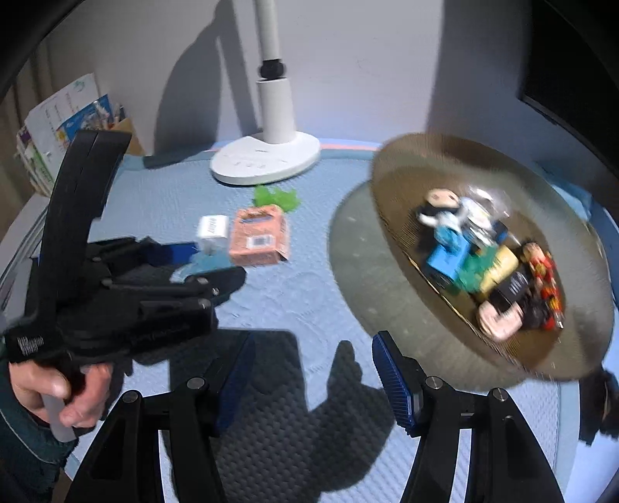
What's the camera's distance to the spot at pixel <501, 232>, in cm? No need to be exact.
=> 18 centimeters.
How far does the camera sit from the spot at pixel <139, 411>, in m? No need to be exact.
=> 0.05 meters.
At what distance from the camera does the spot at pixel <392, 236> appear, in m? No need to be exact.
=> 0.11 meters.
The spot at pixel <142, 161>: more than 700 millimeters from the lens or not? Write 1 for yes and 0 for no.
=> 0
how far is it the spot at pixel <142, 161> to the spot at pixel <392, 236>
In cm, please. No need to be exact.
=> 50 centimeters.
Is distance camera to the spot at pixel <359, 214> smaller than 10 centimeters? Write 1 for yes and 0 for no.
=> 0
